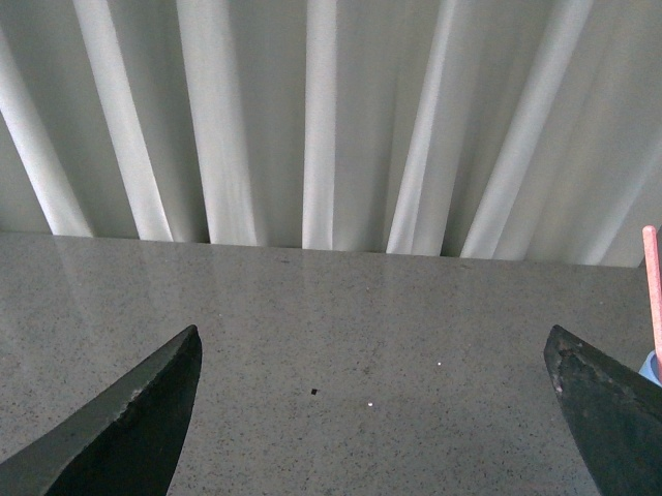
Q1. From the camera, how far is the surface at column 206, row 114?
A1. roughly 54.7 cm

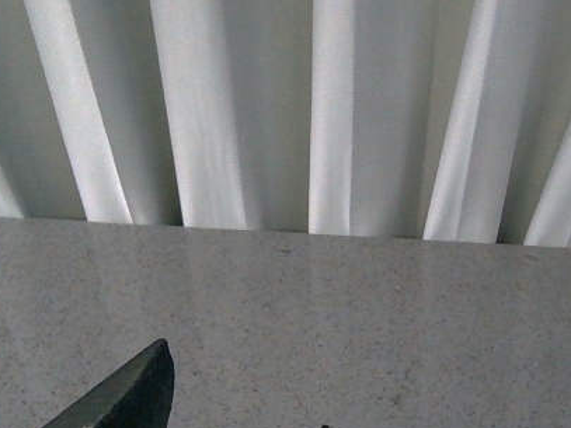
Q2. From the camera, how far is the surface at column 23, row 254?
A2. roughly 66.0 cm

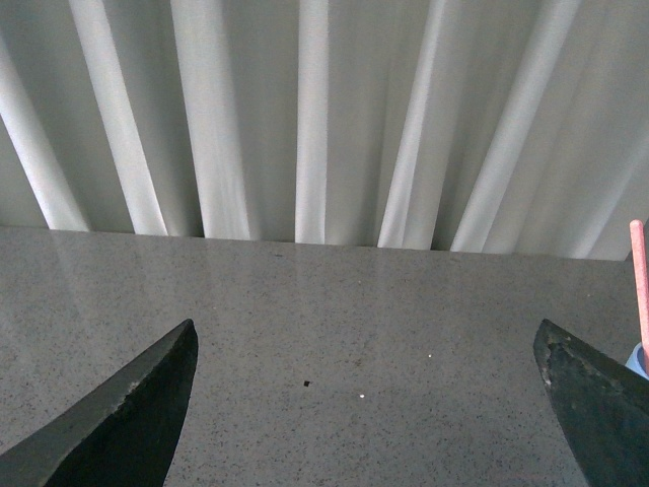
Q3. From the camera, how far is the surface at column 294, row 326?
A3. roughly 50.2 cm

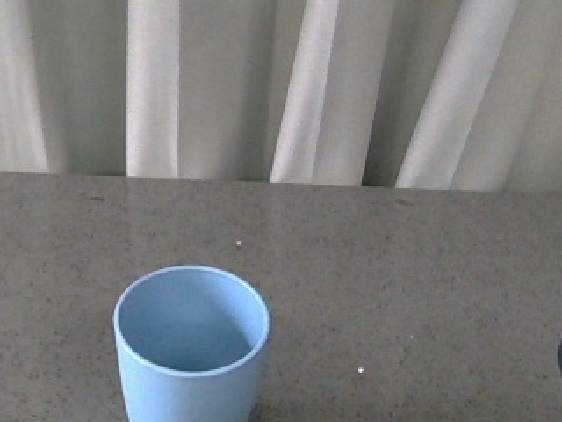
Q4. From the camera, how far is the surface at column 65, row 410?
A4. roughly 42.2 cm

